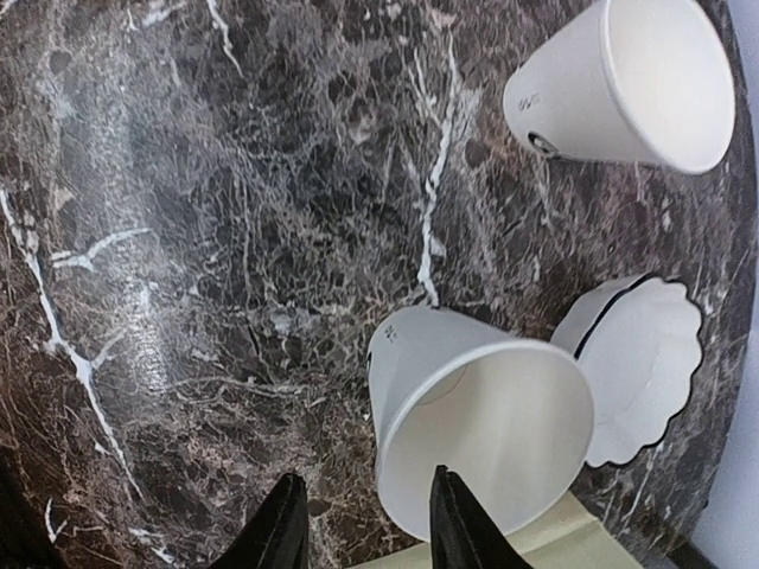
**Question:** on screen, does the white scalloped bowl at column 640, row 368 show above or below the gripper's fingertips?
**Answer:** The white scalloped bowl at column 640, row 368 appears above the gripper's fingertips in the 2D image.

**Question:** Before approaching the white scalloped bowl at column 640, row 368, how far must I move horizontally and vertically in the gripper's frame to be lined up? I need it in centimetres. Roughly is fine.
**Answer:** Move the gripper 21 cm right and 8 cm down.

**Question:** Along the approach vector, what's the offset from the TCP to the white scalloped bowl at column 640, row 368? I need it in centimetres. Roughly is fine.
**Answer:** About 15 cm along the axis.

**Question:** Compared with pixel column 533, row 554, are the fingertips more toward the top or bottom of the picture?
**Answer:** The fingertips are closer to the top edge than pixel column 533, row 554.

